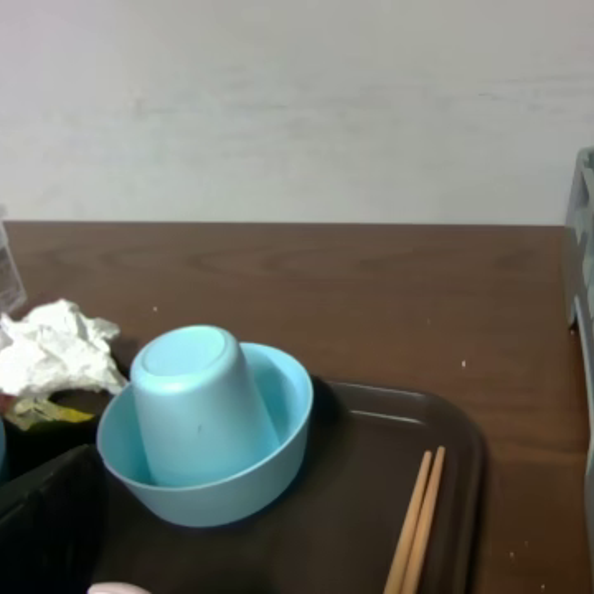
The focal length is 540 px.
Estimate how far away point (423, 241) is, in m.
0.586
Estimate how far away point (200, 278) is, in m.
0.551
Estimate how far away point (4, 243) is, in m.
0.489
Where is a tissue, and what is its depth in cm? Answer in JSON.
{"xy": [42, 355], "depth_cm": 38.9}
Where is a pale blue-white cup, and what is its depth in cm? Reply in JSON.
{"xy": [207, 431], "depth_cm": 26.7}
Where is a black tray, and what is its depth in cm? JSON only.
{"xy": [314, 545], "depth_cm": 27.4}
